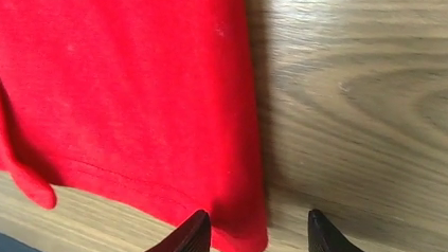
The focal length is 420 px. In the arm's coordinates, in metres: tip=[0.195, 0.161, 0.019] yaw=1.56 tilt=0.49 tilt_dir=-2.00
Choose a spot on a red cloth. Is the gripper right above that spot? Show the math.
Red cloth: at (93, 69)
Spot straight below the gripper: (259, 215)
Error right in the image: about -0.062 m
Error up in the image: about 0.045 m
Image right, in the arm's axes = (cos(yaw), sin(yaw)) = (cos(1.56), sin(1.56)) = (0.011, 1.000)
Image up, in the arm's axes = (-sin(yaw), cos(yaw)) = (-1.000, 0.011)
Move = error right * image right + error up * image up = -0.062 * (0.011, 1.000) + 0.045 * (-1.000, 0.011) = (-0.046, -0.062) m
Goal = tip + move = (0.195, 0.161) + (-0.046, -0.062) = (0.149, 0.099) m
Distance to move = sqrt((-0.046)^2 + (-0.062)^2) = 0.077 m
Lined up (within 0.02 m)? 0.077 >= 0.02, so no
